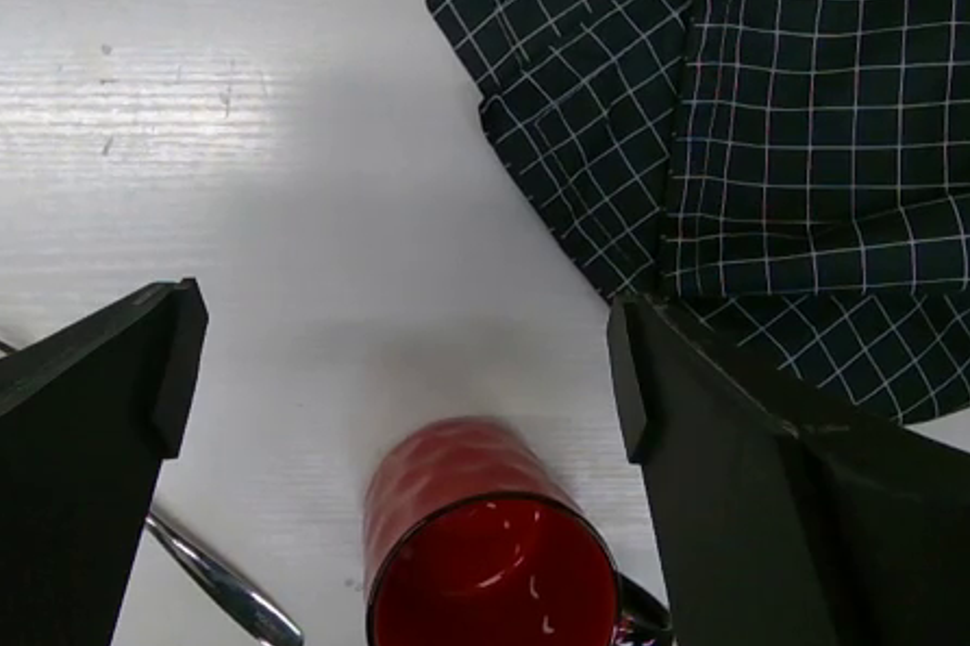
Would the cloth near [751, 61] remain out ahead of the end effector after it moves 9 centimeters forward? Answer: Yep
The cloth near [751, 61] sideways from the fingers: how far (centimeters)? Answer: Right 13.9 centimeters
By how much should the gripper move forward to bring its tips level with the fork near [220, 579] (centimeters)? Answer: 2.5 centimeters
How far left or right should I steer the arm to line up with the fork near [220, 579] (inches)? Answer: Left 3.3 inches
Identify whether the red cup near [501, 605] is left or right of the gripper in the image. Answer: Right
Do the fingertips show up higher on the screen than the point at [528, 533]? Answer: Yep
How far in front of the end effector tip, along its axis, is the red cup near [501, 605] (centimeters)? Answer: 1.5 centimeters
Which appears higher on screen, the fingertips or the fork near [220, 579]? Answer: The fingertips
